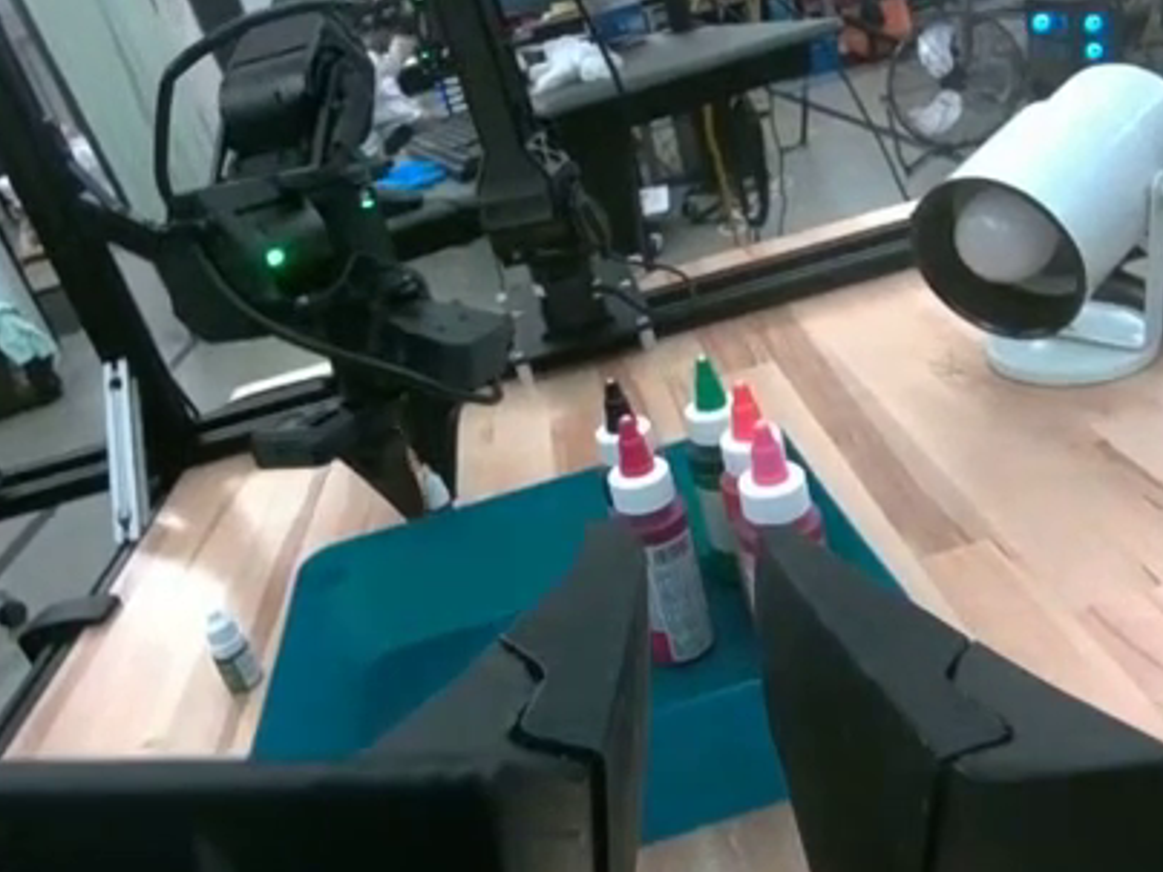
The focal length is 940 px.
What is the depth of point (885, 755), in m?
0.068
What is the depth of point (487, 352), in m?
0.520
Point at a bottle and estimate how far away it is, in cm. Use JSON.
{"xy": [643, 487], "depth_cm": 39.8}
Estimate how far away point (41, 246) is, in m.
0.714
